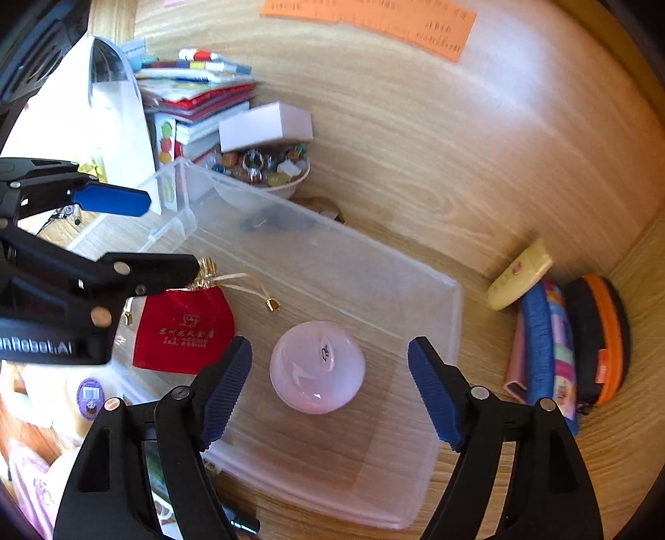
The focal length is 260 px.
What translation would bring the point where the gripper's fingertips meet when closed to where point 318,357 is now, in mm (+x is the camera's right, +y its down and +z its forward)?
(-7, 11, 16)

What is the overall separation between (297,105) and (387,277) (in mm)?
207

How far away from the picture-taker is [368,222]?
0.995ft

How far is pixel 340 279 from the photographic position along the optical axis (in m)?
0.21

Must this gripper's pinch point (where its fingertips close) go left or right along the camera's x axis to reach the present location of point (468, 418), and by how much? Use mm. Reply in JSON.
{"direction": "right", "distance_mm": 38}

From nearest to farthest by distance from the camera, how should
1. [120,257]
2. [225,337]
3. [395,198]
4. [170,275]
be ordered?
[120,257]
[170,275]
[225,337]
[395,198]

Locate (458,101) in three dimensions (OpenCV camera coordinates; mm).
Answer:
(121, -162, 175)

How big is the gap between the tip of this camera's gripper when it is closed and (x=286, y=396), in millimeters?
49

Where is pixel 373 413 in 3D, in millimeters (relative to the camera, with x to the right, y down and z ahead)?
(34, 104, 173)

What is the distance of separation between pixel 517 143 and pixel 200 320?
1.049 ft

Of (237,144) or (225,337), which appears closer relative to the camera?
(225,337)

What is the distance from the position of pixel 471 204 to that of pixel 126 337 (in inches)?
14.06

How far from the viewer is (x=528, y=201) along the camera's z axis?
0.21m

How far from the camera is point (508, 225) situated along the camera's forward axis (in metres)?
0.24

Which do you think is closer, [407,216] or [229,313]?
[229,313]

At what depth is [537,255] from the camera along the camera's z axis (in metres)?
0.20

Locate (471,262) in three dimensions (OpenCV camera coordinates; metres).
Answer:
(0.184, -0.018, 0.293)

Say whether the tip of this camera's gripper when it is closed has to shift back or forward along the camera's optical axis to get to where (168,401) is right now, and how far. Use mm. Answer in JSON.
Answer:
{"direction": "back", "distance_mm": 67}

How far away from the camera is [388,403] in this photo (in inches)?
7.08

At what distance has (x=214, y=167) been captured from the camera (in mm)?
215

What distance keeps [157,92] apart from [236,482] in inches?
12.14

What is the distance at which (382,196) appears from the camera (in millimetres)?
280

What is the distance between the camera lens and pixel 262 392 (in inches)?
6.51

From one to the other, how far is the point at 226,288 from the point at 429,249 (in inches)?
9.29

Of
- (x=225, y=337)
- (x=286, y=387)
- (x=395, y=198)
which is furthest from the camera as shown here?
(x=395, y=198)

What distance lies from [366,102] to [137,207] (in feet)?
0.73
